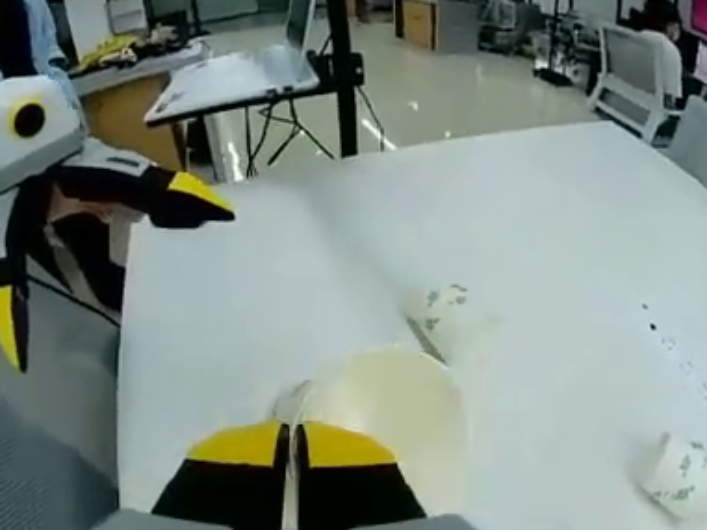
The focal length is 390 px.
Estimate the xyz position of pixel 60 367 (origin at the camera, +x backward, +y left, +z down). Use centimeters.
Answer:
(-27.9, 26.5, 10.4)

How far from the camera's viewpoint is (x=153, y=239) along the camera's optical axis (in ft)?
1.65

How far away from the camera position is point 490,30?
4478 mm

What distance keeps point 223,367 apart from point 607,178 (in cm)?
74.2

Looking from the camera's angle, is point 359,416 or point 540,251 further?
point 540,251

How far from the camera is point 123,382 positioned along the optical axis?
1.092 ft

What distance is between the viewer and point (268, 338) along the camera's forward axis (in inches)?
15.16

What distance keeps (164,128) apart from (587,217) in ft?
5.97

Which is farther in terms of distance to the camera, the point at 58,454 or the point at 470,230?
the point at 470,230

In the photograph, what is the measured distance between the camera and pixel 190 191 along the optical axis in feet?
0.80

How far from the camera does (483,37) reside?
459.7 cm

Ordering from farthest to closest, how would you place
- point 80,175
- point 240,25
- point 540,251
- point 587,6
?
point 240,25 → point 587,6 → point 540,251 → point 80,175

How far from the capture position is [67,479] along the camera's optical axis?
224 mm

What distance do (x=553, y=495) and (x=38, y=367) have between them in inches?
18.13

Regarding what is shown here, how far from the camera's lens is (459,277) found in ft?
1.49

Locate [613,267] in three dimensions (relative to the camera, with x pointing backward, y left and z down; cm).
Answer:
(-46.1, -36.8, 1.1)

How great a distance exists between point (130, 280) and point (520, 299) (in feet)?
1.57

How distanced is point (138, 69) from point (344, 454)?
1.94 meters

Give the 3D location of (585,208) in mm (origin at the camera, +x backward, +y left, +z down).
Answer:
(-564, -390, -84)

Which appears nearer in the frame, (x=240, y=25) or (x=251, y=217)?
(x=251, y=217)

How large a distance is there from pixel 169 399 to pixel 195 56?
171.6 cm

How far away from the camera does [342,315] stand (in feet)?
1.34

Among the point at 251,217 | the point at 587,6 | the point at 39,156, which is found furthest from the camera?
the point at 587,6
